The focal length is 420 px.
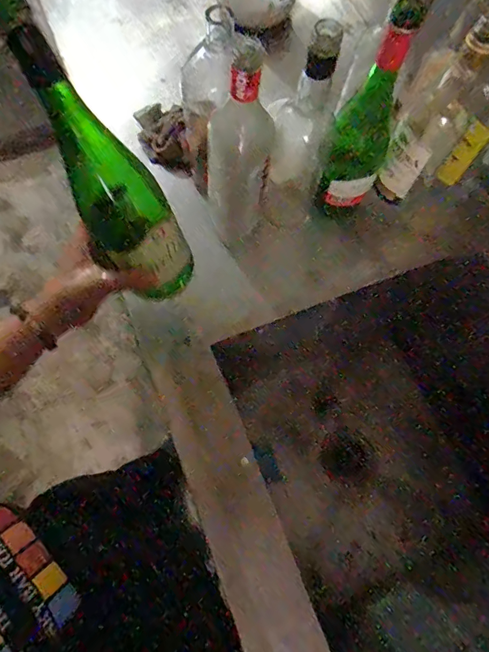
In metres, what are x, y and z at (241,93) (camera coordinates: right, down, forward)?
(-0.003, -0.226, 0.405)

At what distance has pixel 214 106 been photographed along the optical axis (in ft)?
1.665

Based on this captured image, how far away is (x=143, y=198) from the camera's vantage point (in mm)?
429

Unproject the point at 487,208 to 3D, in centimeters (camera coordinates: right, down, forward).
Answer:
(34.1, -16.5, 59.0)

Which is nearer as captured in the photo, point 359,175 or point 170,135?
point 359,175

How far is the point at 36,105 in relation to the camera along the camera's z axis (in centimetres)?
32.1

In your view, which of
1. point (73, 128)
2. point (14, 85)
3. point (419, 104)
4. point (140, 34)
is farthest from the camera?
point (140, 34)

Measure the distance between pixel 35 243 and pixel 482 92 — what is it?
1.859 ft

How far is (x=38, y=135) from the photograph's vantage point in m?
0.339

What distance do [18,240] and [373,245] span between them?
492 mm

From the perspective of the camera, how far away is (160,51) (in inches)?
33.30

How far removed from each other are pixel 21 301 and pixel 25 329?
0.031 m

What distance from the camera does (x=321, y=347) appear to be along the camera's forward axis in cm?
61.8

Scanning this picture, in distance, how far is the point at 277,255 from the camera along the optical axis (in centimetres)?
65.6

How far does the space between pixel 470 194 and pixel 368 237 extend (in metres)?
0.147

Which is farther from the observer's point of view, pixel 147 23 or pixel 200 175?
pixel 147 23

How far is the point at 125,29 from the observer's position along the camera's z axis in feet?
2.666

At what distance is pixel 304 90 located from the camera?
0.459 m

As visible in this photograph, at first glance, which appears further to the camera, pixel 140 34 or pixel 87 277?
pixel 140 34

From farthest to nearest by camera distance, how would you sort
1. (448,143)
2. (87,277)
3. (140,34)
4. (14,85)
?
(140,34), (448,143), (87,277), (14,85)

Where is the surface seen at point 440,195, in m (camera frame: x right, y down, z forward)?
(0.286, -0.190, 0.611)

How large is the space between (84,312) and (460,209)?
53.1 centimetres

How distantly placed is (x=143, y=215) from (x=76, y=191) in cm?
7.1
